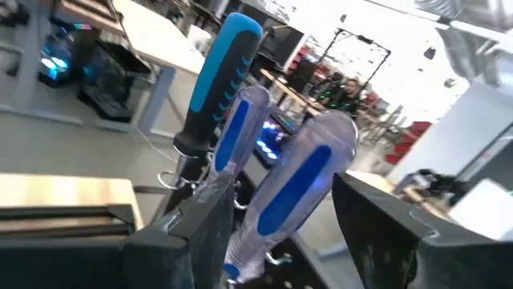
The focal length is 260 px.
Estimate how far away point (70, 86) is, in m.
2.245
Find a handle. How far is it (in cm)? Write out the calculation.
Position in the image: (292, 189)
Endpoints: (265, 178), (309, 213)
Size in the image = sqrt((309 - 265)**2 + (213 - 178)**2) = 56 px
Actual size ~ 2.5 cm
Distance from the camera = focal length * actual size / size in the image = 260 * 2.5 / 56 = 11.6 cm
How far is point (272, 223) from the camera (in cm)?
12.2
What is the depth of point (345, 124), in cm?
9.6
